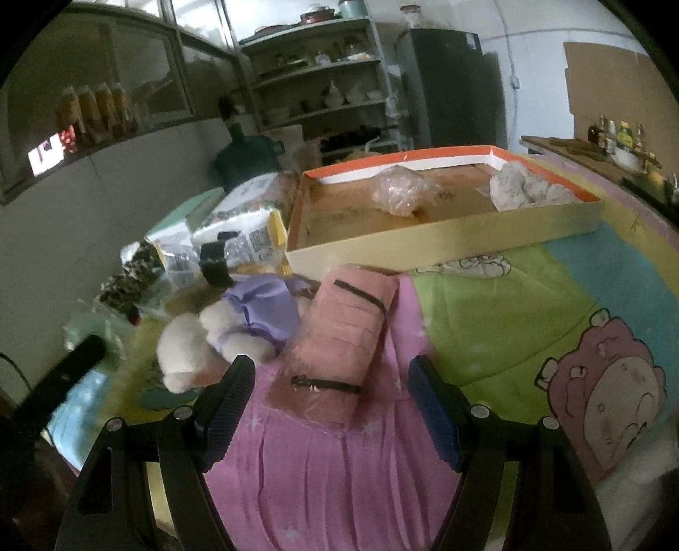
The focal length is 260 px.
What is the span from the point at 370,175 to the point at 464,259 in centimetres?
22.3

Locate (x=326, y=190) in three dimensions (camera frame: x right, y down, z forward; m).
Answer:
(-0.011, -0.133, 0.335)

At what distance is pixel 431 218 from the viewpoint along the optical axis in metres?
0.221

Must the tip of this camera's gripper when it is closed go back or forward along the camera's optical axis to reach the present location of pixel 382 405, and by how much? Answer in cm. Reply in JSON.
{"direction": "back", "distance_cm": 1.9}

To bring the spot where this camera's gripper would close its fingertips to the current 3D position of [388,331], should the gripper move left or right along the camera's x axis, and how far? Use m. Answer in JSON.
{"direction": "right", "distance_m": 0.028}

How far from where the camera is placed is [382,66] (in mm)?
1363

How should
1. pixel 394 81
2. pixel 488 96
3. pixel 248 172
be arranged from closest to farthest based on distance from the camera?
pixel 248 172, pixel 488 96, pixel 394 81

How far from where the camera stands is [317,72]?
4.704 ft

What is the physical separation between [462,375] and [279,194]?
0.197 metres

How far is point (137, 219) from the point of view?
1.597 ft

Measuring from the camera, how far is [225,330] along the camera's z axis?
131 millimetres

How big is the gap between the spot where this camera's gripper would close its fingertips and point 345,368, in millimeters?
14

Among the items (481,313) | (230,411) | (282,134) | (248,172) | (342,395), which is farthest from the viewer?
(282,134)

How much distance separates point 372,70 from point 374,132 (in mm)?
596

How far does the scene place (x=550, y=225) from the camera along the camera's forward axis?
0.153m

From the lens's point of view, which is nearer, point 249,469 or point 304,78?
point 249,469

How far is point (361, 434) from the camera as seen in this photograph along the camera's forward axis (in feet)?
0.333

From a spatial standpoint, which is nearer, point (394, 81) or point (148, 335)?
point (148, 335)

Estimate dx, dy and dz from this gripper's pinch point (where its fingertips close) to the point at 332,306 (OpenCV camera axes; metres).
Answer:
(-0.002, -0.028, 0.012)

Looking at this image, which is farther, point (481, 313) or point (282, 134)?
point (282, 134)

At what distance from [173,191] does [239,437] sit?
78.2cm

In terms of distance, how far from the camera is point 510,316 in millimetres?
125

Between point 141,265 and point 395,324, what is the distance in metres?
0.234

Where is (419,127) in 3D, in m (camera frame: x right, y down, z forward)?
(0.653, -1.244, 1.656)

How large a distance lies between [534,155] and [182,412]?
25.28 inches

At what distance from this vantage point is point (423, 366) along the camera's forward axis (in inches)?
3.76

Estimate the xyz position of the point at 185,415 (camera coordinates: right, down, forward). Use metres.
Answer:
(-0.046, 0.039, 0.065)
